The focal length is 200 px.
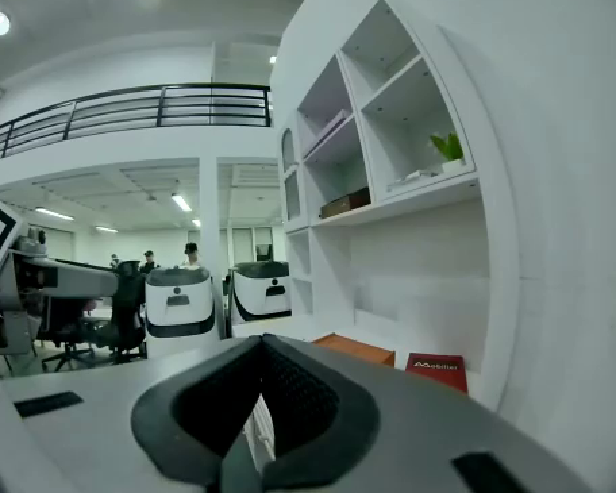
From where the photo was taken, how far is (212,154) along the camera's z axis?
2.243 m

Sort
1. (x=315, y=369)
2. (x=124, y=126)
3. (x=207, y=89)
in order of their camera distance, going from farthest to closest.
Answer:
(x=207, y=89) > (x=124, y=126) > (x=315, y=369)

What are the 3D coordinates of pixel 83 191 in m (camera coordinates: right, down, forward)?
(-4.373, -1.033, 2.413)

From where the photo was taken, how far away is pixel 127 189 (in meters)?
2.819

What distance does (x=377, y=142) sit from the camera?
61.4 cm

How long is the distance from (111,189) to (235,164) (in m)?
2.739

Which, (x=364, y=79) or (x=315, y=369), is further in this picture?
(x=364, y=79)

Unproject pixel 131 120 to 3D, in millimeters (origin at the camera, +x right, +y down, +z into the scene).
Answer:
(-2545, -1871, 1963)

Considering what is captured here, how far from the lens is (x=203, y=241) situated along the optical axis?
212.4 centimetres

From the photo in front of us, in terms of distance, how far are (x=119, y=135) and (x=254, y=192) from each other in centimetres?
260.3

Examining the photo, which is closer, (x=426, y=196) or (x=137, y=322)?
(x=426, y=196)

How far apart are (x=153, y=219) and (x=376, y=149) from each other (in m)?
5.244

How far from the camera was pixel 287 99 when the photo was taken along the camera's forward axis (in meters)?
1.990

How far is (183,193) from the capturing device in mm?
3543

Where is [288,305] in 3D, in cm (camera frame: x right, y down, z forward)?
(-15.7, 50.6, 170.2)

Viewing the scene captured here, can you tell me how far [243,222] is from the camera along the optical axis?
4231mm

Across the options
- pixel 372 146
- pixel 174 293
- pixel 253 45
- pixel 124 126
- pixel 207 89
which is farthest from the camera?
pixel 253 45

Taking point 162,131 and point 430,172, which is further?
point 162,131

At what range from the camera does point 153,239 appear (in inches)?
172.32

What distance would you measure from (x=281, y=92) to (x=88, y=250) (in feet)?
20.463

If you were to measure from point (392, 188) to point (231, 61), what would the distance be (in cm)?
438.9

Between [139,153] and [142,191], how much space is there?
166.2 centimetres

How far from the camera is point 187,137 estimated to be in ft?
6.982
